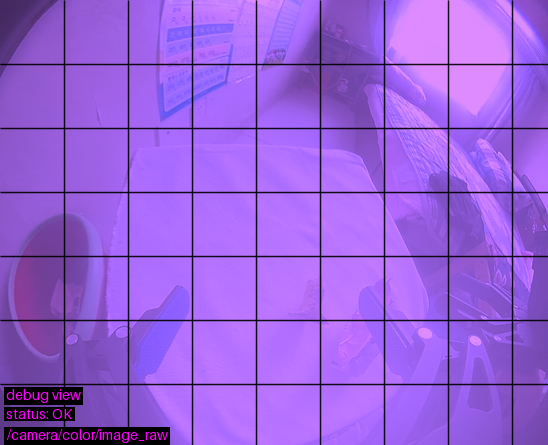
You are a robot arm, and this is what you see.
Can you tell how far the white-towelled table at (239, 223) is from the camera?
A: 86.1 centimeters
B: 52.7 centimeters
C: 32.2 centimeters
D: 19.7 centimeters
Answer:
C: 32.2 centimeters
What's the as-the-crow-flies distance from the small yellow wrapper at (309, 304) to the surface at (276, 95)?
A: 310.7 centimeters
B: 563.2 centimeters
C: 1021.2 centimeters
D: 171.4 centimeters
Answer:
D: 171.4 centimeters
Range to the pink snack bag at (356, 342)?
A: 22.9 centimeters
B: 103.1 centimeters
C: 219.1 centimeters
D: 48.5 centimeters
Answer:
A: 22.9 centimeters
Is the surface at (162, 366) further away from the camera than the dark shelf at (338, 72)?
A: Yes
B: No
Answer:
B: No
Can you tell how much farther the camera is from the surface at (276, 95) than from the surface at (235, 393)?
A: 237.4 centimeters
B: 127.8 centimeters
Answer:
B: 127.8 centimeters
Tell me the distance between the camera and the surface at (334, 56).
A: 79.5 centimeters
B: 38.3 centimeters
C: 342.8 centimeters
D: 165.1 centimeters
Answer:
D: 165.1 centimeters
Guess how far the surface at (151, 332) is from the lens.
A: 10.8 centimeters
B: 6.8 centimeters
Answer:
B: 6.8 centimeters
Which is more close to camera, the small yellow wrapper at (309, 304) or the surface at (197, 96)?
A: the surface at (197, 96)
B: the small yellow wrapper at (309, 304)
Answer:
B: the small yellow wrapper at (309, 304)
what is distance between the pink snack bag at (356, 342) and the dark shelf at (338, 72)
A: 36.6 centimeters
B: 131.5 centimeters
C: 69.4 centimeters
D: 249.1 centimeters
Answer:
D: 249.1 centimeters
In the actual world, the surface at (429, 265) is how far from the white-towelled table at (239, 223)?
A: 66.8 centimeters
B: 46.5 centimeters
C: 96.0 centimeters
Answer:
A: 66.8 centimeters
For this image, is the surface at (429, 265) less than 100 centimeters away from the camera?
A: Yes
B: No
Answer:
A: Yes
